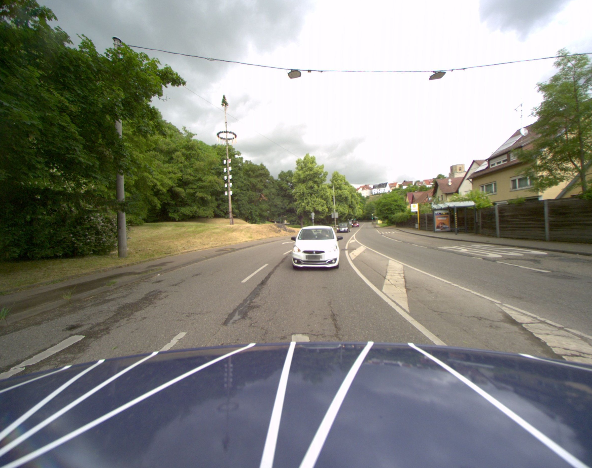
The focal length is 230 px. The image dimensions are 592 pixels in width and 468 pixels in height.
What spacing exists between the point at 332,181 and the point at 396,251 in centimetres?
5186

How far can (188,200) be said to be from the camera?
3731 cm

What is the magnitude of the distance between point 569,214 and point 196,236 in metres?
23.0

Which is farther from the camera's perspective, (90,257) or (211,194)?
(211,194)

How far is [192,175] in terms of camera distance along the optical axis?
123ft

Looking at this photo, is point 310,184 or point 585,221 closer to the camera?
point 585,221

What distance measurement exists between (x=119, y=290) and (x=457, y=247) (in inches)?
614

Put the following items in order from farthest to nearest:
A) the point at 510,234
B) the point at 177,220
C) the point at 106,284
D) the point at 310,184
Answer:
the point at 310,184 > the point at 177,220 > the point at 510,234 > the point at 106,284

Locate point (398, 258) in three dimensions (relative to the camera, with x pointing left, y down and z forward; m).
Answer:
(-4.55, 1.09, 10.33)

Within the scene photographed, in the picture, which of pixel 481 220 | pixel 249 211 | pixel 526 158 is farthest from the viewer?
pixel 249 211

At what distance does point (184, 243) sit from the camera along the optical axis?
15.5 metres

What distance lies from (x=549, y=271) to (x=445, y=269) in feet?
8.97

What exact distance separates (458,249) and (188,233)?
20885 millimetres

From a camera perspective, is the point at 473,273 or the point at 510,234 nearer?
the point at 473,273

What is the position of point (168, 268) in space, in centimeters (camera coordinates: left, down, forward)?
(504, 136, 898)

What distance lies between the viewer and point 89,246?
9.95 meters

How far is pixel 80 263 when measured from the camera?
365 inches

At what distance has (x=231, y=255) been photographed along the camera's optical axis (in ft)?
42.0

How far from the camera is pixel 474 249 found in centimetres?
1193

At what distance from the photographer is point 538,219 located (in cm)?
1193

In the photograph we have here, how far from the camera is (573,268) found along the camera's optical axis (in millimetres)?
7242

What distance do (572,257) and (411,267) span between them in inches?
240

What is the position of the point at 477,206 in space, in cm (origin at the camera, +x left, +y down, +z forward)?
(-1391, -211, 1777)
